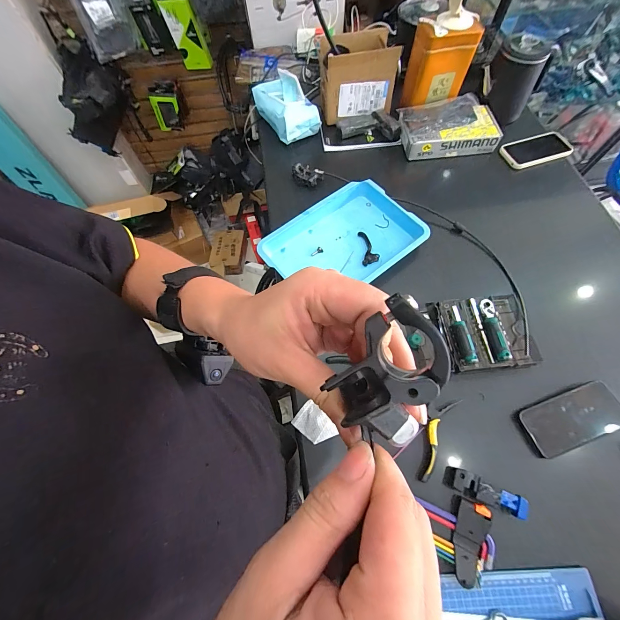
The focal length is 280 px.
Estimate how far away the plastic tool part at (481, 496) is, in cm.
43.5
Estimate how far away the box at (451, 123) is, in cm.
75.5
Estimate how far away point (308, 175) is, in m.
0.70
